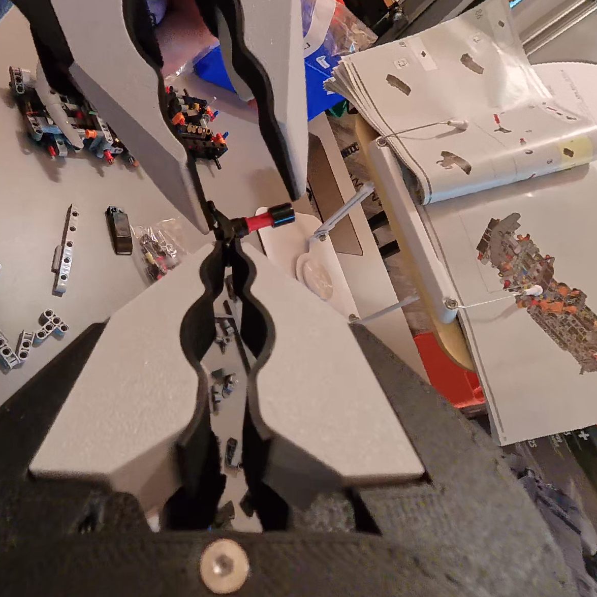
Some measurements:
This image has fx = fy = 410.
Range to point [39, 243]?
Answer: approximately 306 millimetres
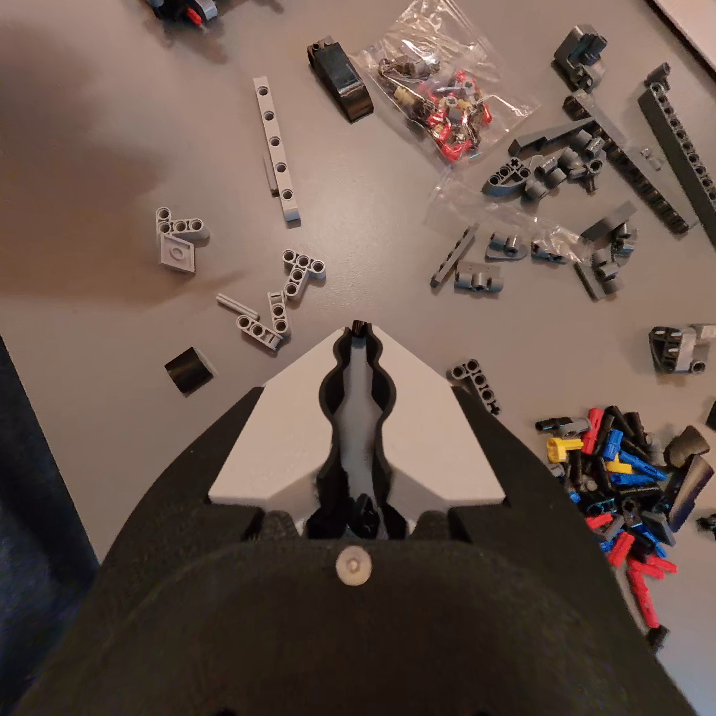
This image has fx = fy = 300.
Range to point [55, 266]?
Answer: approximately 156 millimetres
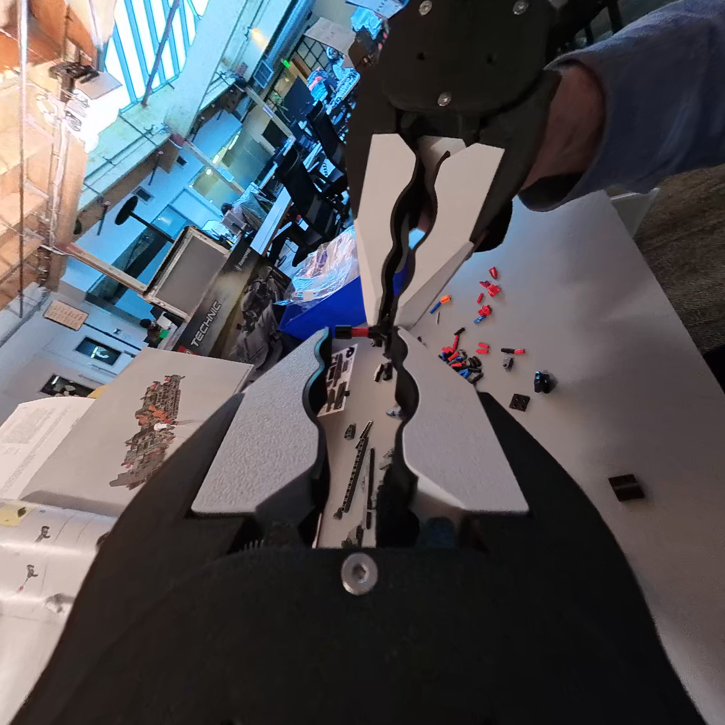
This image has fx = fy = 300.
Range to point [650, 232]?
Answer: approximately 1084 millimetres
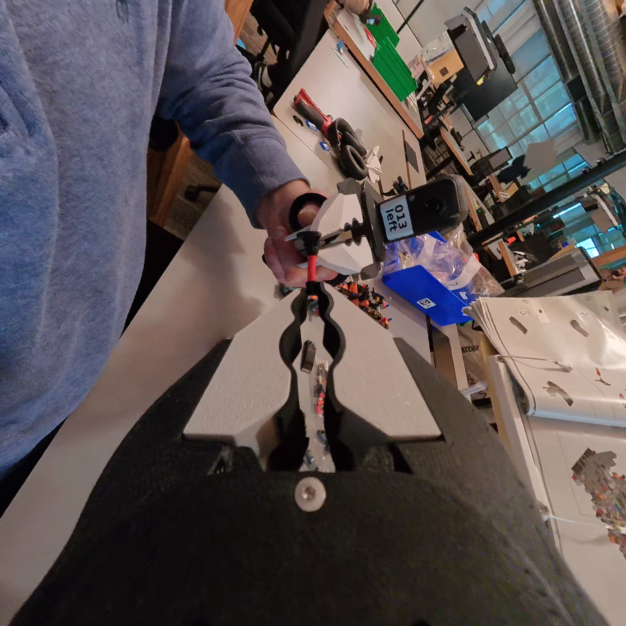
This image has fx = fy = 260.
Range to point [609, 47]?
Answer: approximately 4354 millimetres
